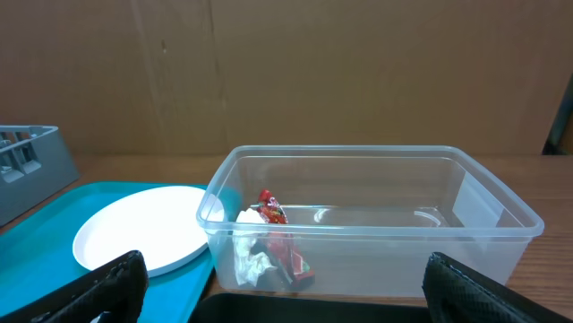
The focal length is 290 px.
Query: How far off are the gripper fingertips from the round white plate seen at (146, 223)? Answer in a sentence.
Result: The distance from the fingertips to the round white plate seen at (146, 223) is 37.6 cm.
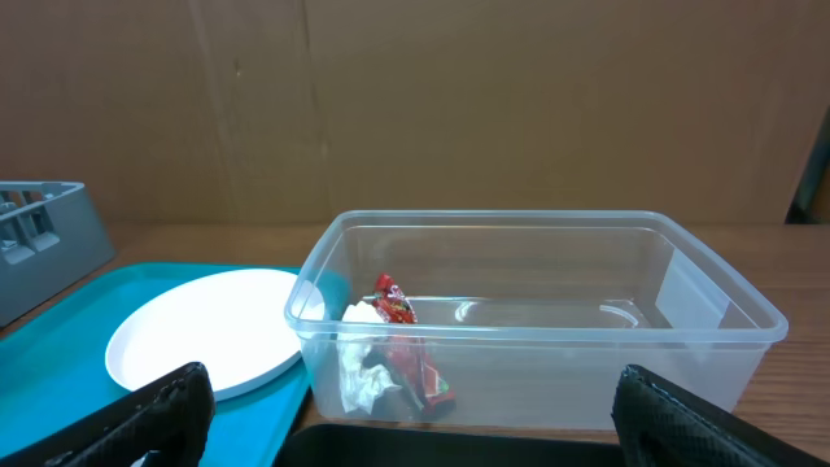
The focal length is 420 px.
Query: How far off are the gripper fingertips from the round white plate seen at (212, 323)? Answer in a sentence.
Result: The distance from the fingertips to the round white plate seen at (212, 323) is 37.6 cm.
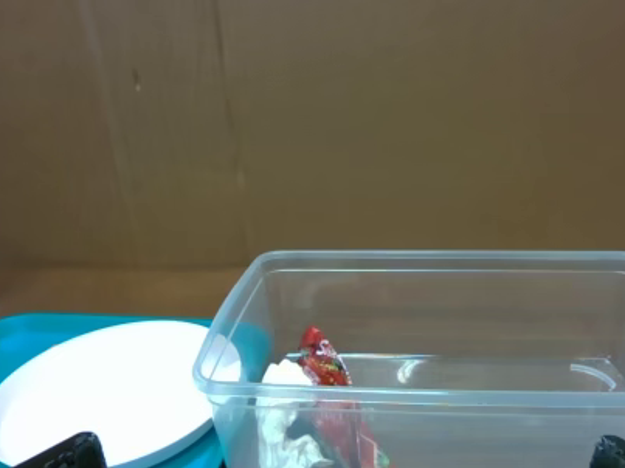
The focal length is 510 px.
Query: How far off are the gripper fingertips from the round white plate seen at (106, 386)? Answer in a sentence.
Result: The distance from the fingertips to the round white plate seen at (106, 386) is 37.5 cm.
